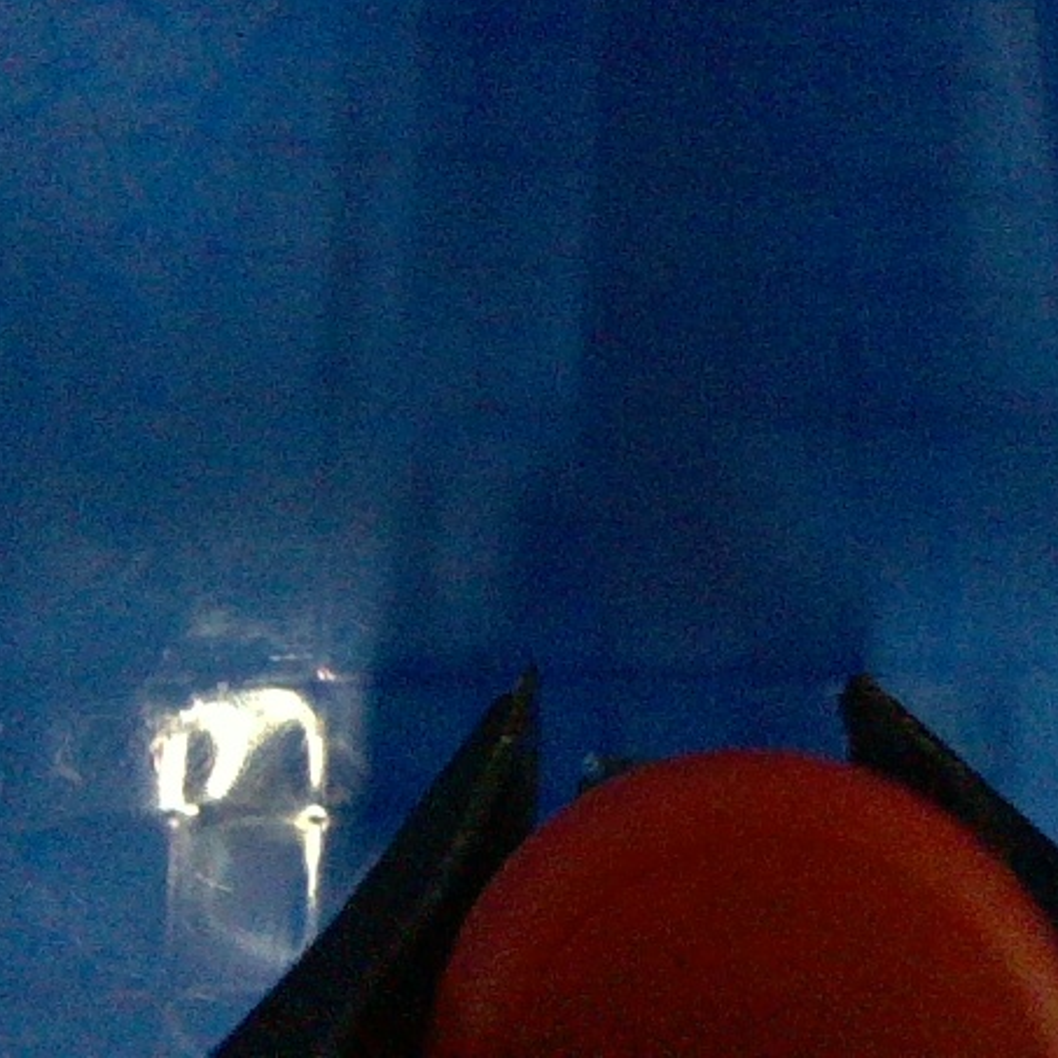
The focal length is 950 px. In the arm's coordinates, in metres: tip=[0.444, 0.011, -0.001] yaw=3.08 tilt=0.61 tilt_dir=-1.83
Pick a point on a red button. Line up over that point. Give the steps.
Red button: pixel (767, 909)
Spot straight below the gripper: (684, 734)
Error right in the picture ~ -0.003 m
Error up in the picture ~ -0.004 m
Picture right, in the arm's axes = (cos(yaw), sin(yaw)) = (cos(3.08), sin(3.08)) = (-0.998, 0.062)
Picture up, in the arm's axes = (-sin(yaw), cos(yaw)) = (-0.062, -0.998)
Move = error right * picture right + error up * picture up = -0.003 * (-0.998, 0.062) + (-0.004) * (-0.062, -0.998) = (0.003, 0.004) m
Goal = tip + move = (0.444, 0.011) + (0.003, 0.004) = (0.447, 0.015) m
Length of the move = sqrt(0.003**2 + 0.004**2) = 0.005 m
Lined up to begin with (within 0.02 m)? 0.005 < 0.02, so yes
